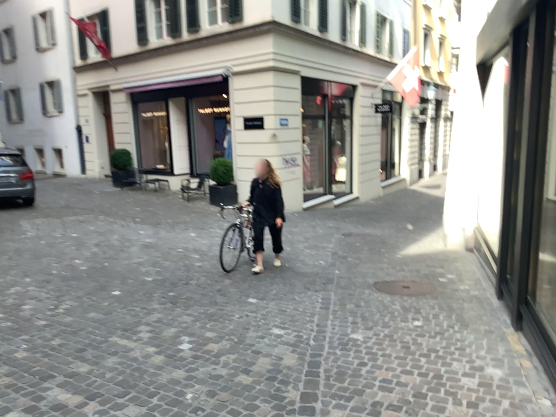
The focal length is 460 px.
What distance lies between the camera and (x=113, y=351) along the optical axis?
11.6ft

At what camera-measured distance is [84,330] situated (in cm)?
395

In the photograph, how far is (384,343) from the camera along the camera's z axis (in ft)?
12.2

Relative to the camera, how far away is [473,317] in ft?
13.8

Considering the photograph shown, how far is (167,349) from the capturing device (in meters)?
3.60

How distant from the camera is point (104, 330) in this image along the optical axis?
3.97m

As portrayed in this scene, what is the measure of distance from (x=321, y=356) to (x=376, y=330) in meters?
0.73

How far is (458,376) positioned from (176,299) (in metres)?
2.91

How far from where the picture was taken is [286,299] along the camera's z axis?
16.4ft

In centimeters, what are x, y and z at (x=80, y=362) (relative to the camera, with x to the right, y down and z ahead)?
(-139, 111, 331)

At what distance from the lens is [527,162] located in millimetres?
3686

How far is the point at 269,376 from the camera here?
319 cm

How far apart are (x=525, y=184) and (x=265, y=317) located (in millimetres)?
2563

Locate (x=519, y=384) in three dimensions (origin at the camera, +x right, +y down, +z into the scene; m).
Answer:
(1.57, 1.13, 2.94)

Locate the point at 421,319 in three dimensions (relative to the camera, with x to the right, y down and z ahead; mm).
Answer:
(1358, 1014, 4215)
